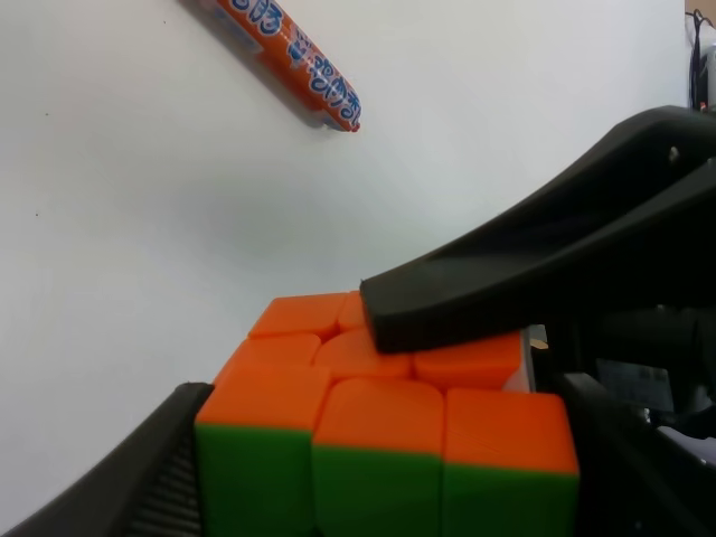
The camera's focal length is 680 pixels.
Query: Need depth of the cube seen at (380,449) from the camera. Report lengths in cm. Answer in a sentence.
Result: The cube seen at (380,449) has a depth from the camera of 9.2 cm.
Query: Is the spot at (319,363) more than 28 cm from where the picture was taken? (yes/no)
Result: no
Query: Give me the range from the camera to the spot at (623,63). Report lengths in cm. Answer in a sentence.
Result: Seen from the camera, the spot at (623,63) lies at a depth of 69.7 cm.
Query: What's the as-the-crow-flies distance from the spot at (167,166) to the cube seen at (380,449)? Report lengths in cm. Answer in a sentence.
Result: As the crow flies, the spot at (167,166) to the cube seen at (380,449) is 30.6 cm.
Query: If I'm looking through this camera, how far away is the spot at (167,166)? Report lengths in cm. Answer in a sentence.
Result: In this image, the depth of the spot at (167,166) is roughly 36.7 cm.
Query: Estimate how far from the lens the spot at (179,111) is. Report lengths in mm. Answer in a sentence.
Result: The camera sees the spot at (179,111) at a depth of 369 mm.
